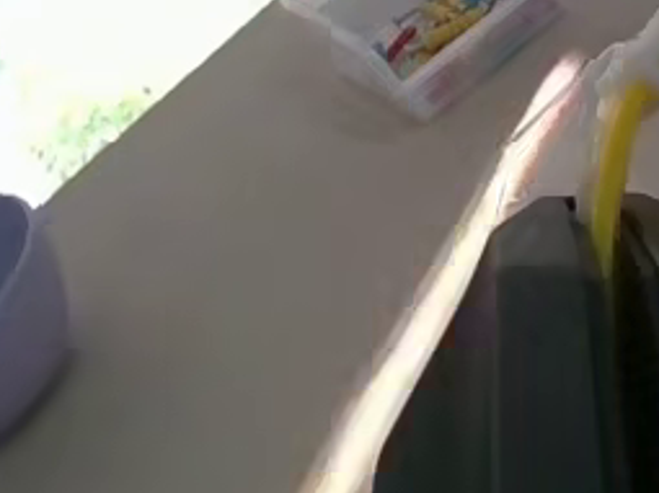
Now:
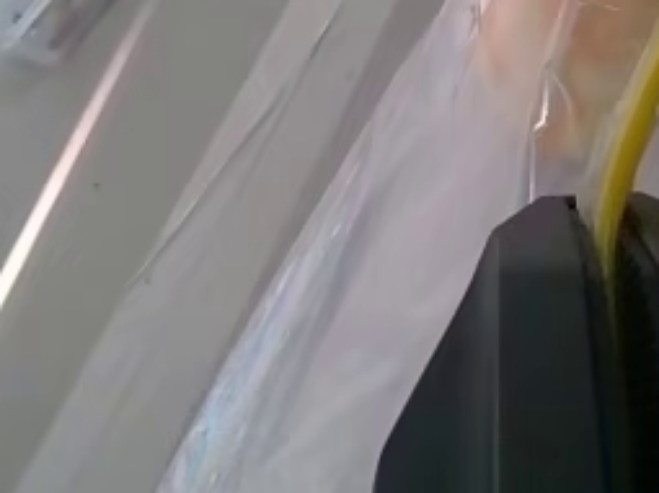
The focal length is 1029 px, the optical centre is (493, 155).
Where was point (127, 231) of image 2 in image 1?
hidden
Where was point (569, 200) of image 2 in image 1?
on the gripper
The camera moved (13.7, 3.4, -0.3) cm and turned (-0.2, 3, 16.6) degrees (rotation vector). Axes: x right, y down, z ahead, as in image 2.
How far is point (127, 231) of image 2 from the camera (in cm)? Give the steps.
In image 1: hidden, so can't triangulate
Depth ≈ 31.8 cm
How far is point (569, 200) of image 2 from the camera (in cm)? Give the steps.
In image 1: it moves with the camera, so can't triangulate
Depth ≈ 9.5 cm
